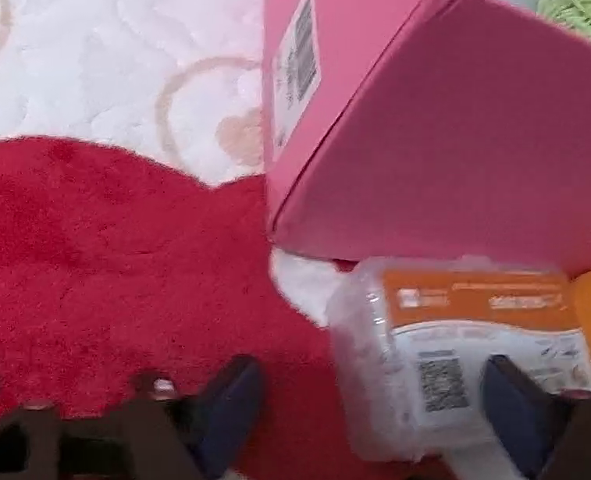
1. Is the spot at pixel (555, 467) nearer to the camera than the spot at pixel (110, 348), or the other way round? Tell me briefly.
The spot at pixel (555, 467).
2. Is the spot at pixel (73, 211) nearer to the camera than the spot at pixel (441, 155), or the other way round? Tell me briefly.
The spot at pixel (441, 155).
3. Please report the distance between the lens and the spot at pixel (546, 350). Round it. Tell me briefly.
It's about 17 centimetres away.
